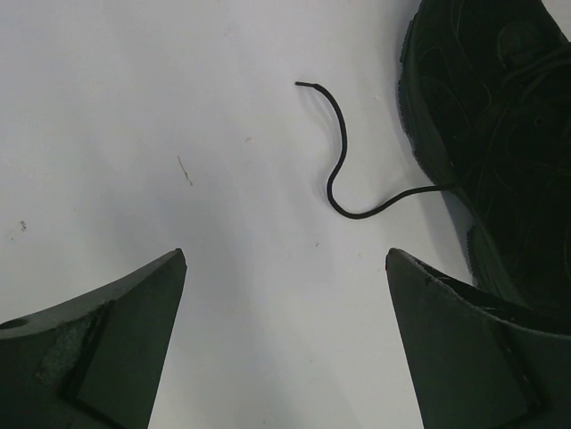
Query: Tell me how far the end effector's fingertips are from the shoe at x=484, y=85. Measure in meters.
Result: 0.180 m
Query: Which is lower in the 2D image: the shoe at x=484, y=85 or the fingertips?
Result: the fingertips
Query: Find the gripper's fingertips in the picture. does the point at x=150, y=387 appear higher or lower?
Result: lower
